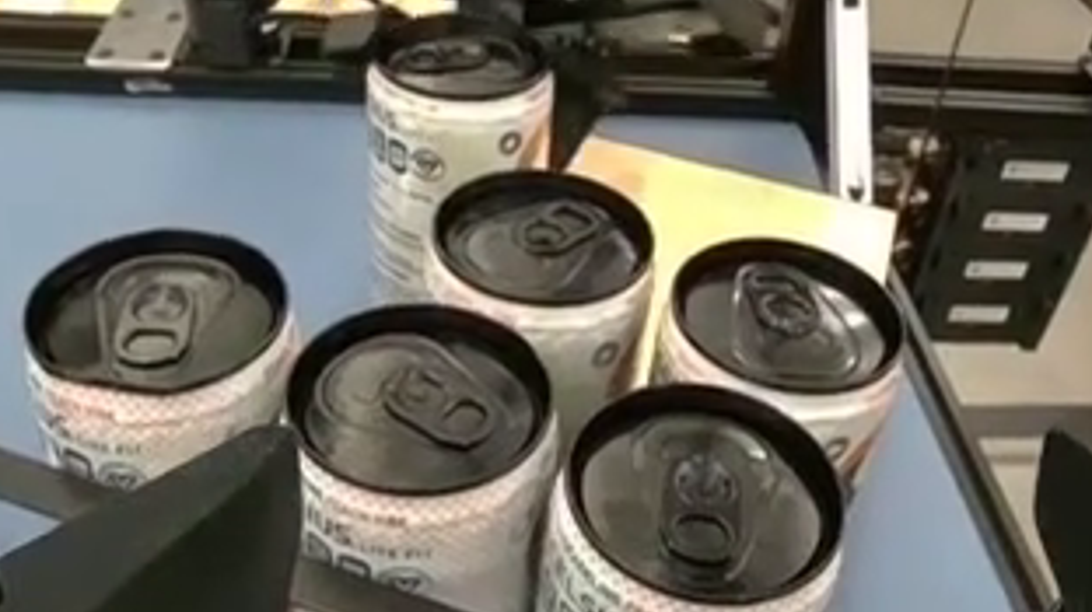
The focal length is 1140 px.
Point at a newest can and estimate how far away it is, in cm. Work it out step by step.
Pixel: (785, 333)
Endpoints: (677, 280), (890, 400)
Apparent size = √((890 − 677)² + (400 − 280)²) = 244 px
Physical size ≈ 5.5 cm
Depth = focal length × physical size ÷ apparent size = 1140 × 5.5 ÷ 244 = 25.7 cm
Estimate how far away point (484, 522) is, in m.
0.215
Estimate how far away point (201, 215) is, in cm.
60.5
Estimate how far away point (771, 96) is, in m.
0.742
